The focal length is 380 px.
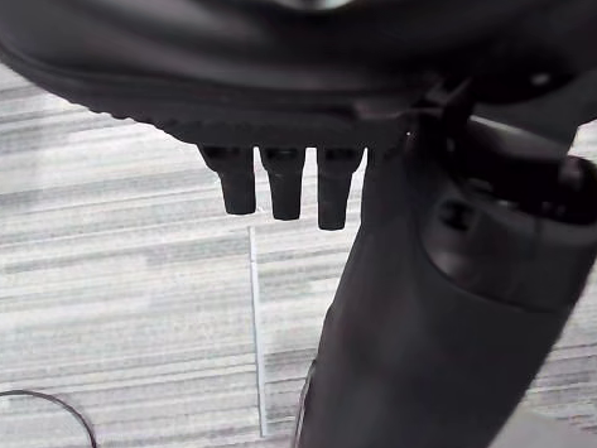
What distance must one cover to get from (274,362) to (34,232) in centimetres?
48.3

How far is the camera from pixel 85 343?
636 millimetres

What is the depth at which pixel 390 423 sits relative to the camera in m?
0.101

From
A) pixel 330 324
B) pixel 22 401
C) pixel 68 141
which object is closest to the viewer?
pixel 330 324

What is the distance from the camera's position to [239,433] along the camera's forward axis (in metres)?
0.570

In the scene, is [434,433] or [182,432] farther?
[182,432]

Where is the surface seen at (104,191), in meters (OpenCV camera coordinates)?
(-0.346, -0.058, 0.707)

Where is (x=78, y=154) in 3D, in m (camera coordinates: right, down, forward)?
(-0.404, -0.128, 0.733)

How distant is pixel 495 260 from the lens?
2.55 inches

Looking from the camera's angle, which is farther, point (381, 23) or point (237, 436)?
point (237, 436)

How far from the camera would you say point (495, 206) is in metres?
0.062

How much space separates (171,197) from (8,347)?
35.2 cm

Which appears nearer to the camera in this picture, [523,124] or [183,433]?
[523,124]

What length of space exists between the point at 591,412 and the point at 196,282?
624 mm

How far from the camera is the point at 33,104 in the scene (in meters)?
0.776

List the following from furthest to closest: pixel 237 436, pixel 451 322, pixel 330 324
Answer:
pixel 237 436 → pixel 330 324 → pixel 451 322

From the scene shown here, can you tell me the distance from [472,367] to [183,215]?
0.645m

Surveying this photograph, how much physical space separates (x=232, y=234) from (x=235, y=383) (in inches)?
9.32

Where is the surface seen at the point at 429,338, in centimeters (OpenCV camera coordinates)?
(2.8, 2.4, 7.8)

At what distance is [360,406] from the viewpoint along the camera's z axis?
10.7cm

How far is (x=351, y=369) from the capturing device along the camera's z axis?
106 millimetres

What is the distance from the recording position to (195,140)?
82 mm

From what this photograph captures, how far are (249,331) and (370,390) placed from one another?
1.745 ft
